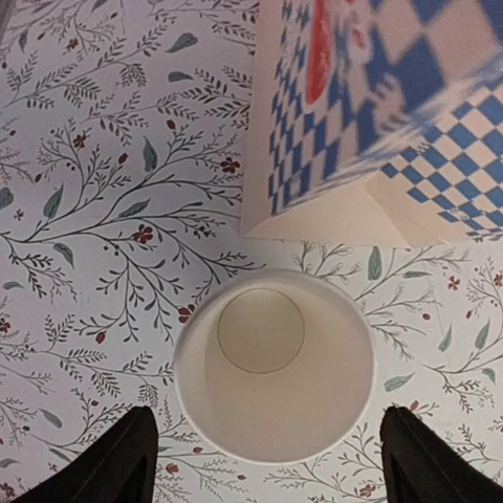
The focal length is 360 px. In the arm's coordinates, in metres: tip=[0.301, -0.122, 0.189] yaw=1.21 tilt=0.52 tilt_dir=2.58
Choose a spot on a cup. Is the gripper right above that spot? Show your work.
Cup: pixel (275, 353)
Going straight down, the gripper lands at: (243, 330)
Gap right in the image ~ 0.023 m
Gap up in the image ~ -0.017 m
Image right, in the arm's axes = (cos(yaw), sin(yaw)) = (cos(1.21), sin(1.21)) = (0.353, 0.936)
Image up, in the arm's axes = (-sin(yaw), cos(yaw)) = (-0.936, 0.353)
Move = gap right * image right + gap up * image up = 0.023 * (0.353, 0.936) + (-0.017) * (-0.936, 0.353) = (0.024, 0.016) m
New position = tip + move = (0.301, -0.122) + (0.024, 0.016) = (0.325, -0.106) m
Distance to move = sqrt(0.024**2 + 0.016**2) = 0.029 m
Lined up (within 0.02 m)? 0.029 >= 0.02, so no
